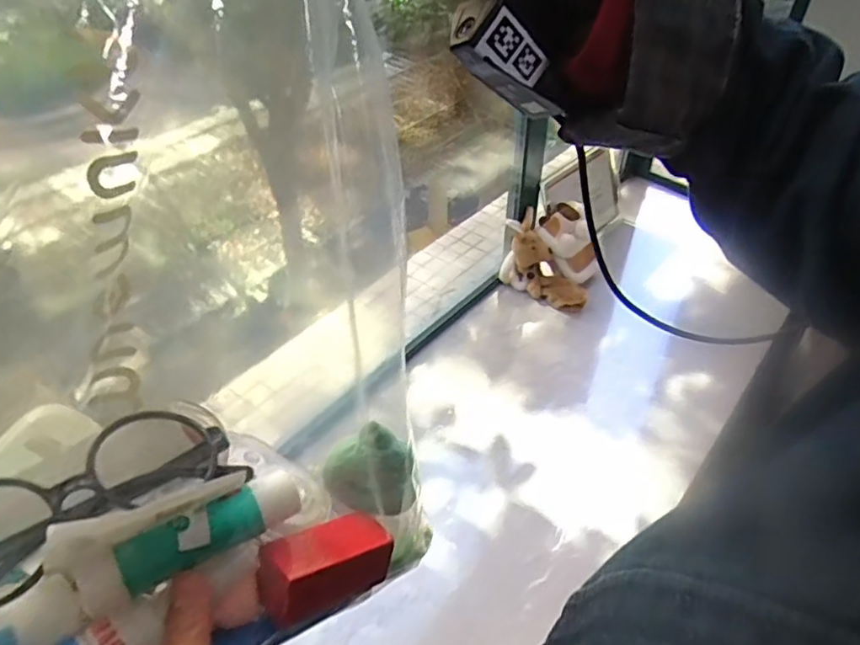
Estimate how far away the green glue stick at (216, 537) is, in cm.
27.4
